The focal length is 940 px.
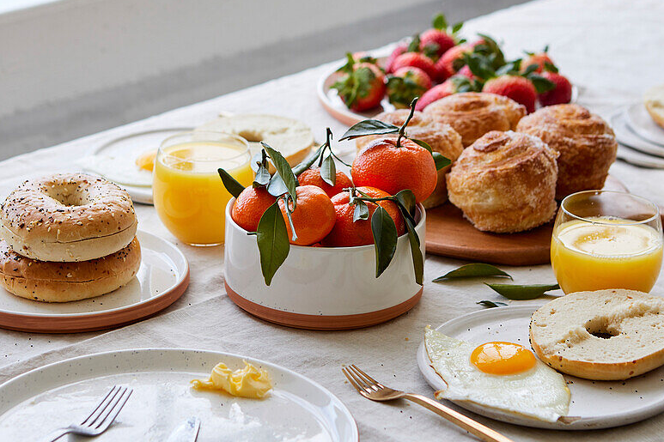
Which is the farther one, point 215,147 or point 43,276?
point 215,147

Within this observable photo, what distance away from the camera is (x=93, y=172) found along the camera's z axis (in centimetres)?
148

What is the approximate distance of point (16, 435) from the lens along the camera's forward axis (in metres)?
0.88

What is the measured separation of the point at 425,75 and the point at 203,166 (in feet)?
1.94

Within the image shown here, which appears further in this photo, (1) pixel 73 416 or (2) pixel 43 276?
(2) pixel 43 276

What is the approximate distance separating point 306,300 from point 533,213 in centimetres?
39

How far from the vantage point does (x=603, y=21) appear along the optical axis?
7.44 ft

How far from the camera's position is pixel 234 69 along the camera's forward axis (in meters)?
3.27

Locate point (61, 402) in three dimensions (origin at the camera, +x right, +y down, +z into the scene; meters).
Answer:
(-0.26, 0.18, 0.94)

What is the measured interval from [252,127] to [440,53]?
47cm

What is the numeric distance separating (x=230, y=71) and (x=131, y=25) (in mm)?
466

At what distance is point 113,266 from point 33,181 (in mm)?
164

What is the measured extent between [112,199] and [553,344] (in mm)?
540

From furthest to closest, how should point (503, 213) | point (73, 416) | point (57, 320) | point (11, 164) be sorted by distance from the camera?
point (11, 164) → point (503, 213) → point (57, 320) → point (73, 416)

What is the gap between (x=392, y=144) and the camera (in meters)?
1.14

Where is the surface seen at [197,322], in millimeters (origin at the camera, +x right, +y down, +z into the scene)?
(-157, 119, 1111)

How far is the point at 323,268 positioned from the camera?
1056mm

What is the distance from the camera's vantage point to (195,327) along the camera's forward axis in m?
1.10

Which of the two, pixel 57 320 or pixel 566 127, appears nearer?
pixel 57 320

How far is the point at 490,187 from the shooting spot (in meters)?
1.27

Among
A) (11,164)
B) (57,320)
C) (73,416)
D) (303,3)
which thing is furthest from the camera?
(303,3)

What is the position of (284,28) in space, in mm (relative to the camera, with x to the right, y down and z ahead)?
(-170, -692, 3362)

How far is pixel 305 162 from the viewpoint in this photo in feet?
3.70
